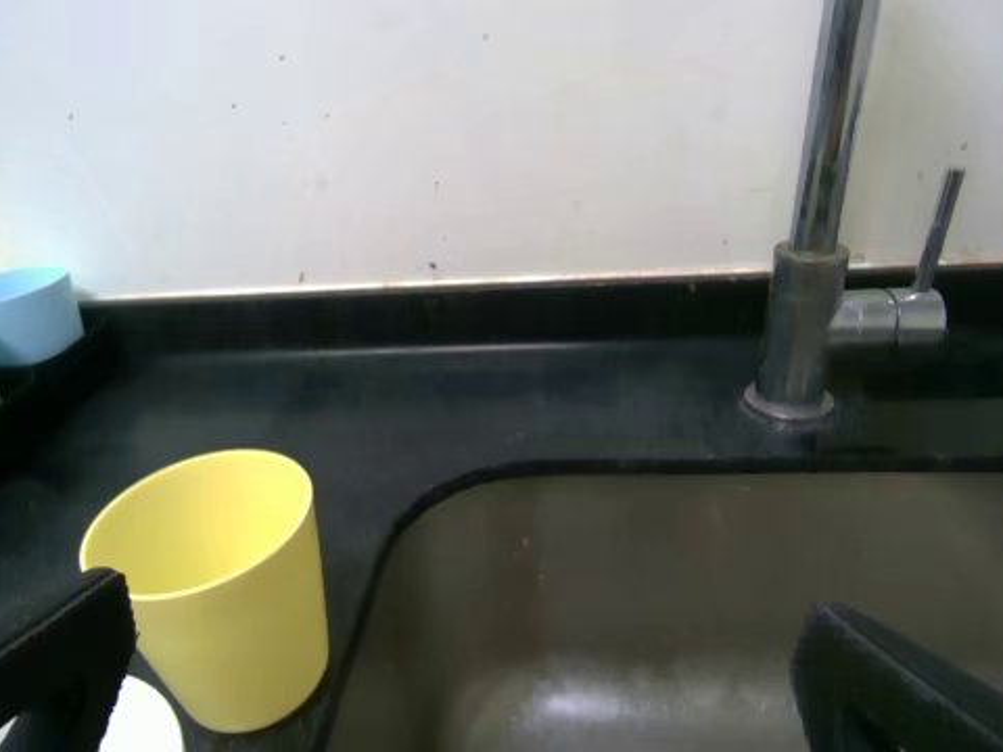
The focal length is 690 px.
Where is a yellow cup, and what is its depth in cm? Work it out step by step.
Location: (207, 531)
Endpoints: (159, 472), (315, 689)
Span in the image = √((315 - 159)² + (689 - 472)²) = 267 px
Real span ≈ 10.1 cm
Depth = focal length × real span / span in the image = 690 × 10.1 / 267 = 26.1 cm
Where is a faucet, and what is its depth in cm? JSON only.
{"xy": [822, 314], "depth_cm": 36.9}
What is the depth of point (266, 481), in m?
0.26
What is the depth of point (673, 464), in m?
0.36
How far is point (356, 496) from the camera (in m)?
0.37
